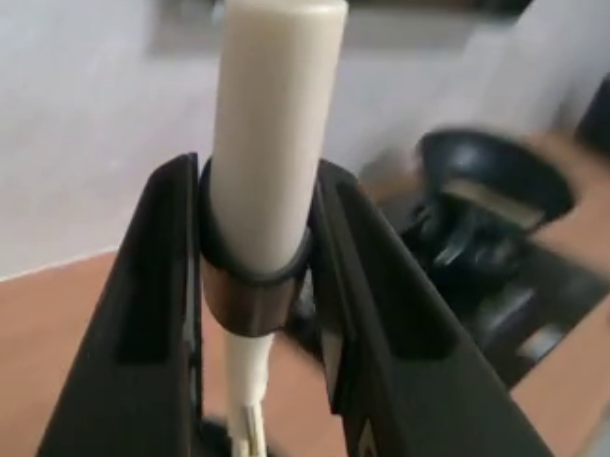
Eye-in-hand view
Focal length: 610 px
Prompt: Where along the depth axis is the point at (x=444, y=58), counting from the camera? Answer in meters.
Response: ~1.243 meters

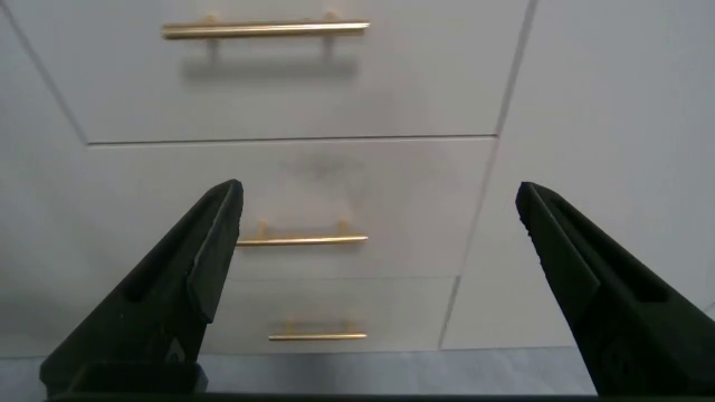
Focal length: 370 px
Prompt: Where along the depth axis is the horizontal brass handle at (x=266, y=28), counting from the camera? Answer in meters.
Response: ~0.253 meters

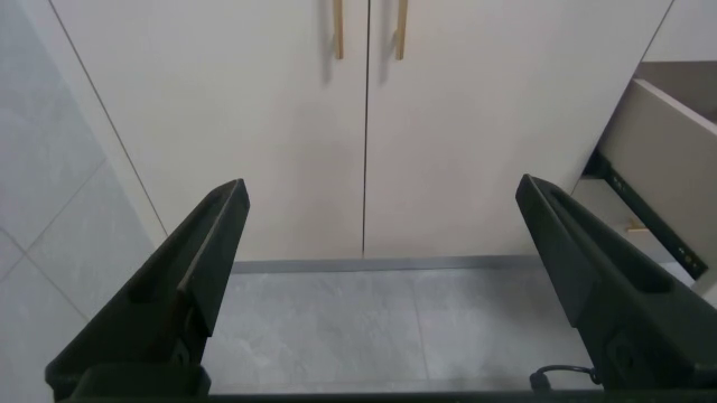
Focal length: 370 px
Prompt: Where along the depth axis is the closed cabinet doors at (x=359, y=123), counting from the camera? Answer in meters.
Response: ~0.592 meters

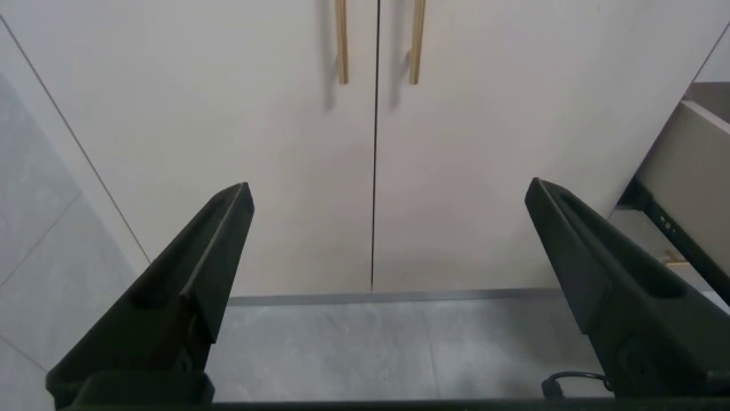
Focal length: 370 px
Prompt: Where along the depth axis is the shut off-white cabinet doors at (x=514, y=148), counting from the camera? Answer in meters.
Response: ~0.535 meters

